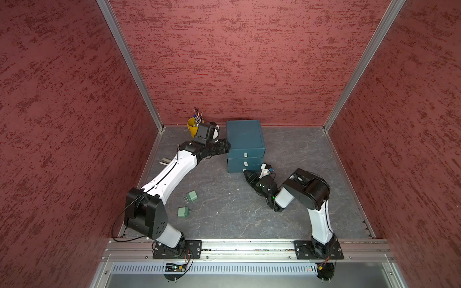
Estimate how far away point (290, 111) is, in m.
1.170
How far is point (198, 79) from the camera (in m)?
0.987
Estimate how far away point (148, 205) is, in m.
0.421
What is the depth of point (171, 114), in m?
1.196
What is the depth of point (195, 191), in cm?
90.5
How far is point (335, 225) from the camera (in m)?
0.825
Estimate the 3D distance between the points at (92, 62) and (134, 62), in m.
0.261
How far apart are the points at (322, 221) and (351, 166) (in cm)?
59.1
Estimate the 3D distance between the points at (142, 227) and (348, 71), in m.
1.173
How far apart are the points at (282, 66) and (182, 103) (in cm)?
64.5
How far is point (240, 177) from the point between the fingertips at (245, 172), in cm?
4.4
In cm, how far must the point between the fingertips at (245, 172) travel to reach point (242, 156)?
15.0
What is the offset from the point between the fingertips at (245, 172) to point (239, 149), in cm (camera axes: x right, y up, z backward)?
-3.4, 13.2, 13.3
